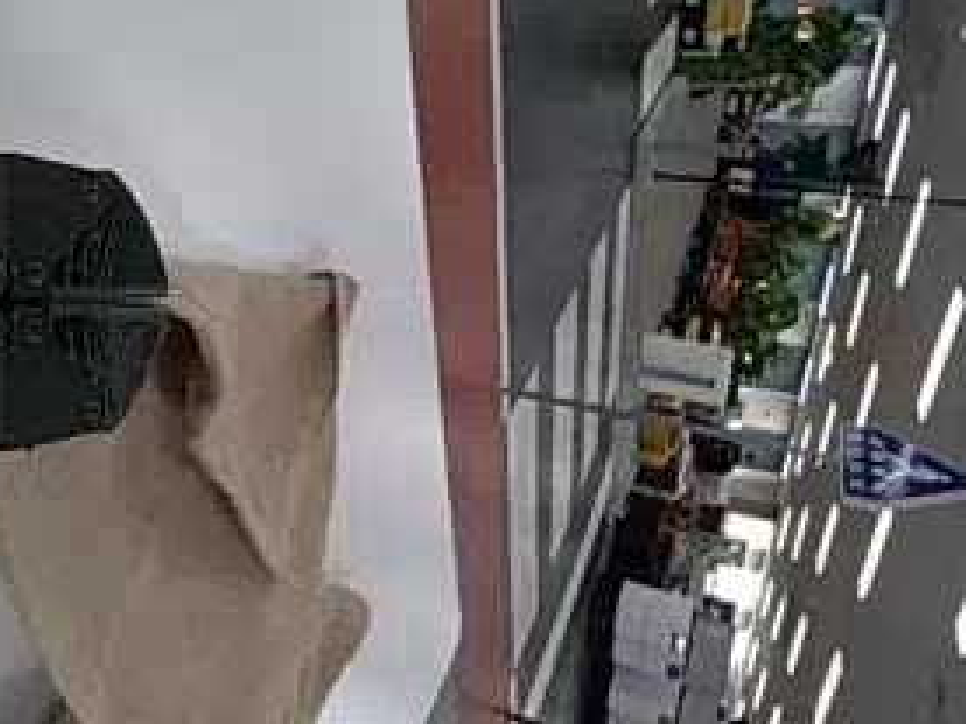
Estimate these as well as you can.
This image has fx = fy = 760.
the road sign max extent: 1.4 ft
